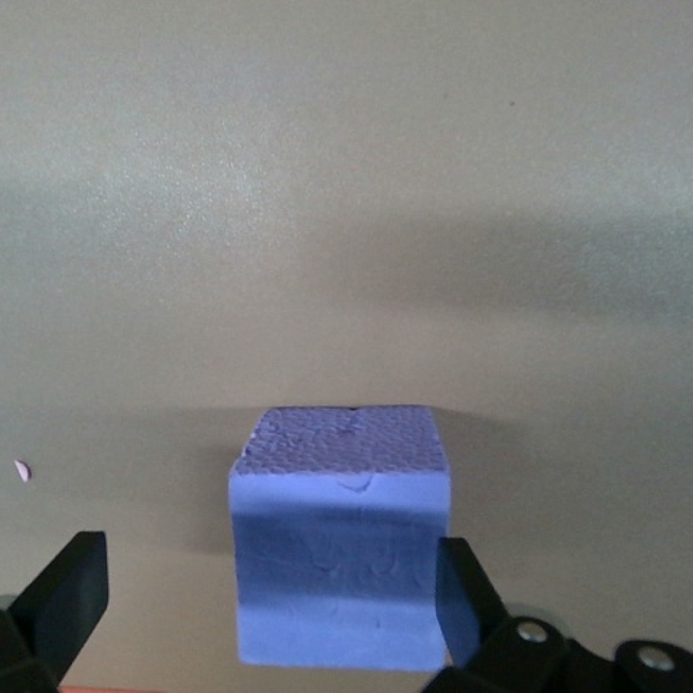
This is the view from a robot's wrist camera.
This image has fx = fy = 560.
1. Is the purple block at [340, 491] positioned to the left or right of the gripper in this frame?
right
